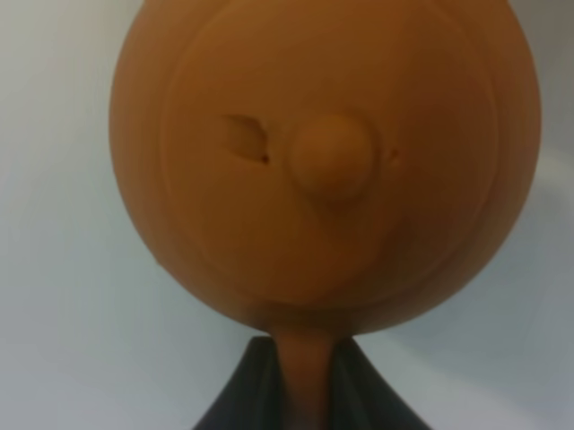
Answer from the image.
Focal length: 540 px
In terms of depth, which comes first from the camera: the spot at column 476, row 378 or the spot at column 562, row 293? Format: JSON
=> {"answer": "spot at column 562, row 293"}
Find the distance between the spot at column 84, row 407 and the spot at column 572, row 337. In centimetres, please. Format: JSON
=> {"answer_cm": 20.2}
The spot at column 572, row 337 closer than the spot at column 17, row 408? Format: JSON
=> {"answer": true}
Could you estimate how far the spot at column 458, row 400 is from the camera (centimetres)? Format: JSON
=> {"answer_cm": 18.7}
